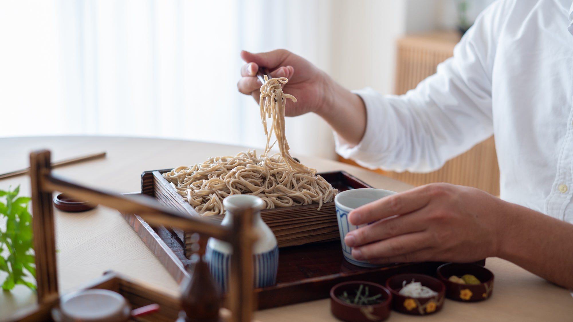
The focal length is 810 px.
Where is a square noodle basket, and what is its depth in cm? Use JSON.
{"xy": [275, 219], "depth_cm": 81.4}
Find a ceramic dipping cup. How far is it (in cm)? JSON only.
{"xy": [348, 206], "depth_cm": 82.8}
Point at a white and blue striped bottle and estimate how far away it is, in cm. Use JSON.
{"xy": [259, 248], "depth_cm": 71.2}
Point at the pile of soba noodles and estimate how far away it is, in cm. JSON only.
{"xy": [254, 168], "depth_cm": 89.3}
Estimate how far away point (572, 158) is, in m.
0.964
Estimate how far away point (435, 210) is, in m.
0.770
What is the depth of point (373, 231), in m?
0.765
